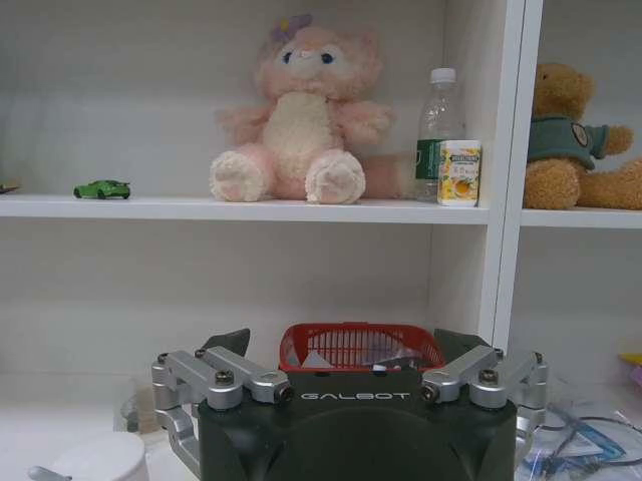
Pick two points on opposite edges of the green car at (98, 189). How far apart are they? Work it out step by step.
Physical span ≈ 7.8 cm
Edges: (73, 189), (129, 189)
Span in the image = 129 − 73 = 56 px
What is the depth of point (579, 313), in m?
0.733
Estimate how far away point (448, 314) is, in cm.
60.0
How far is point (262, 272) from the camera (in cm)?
72.0
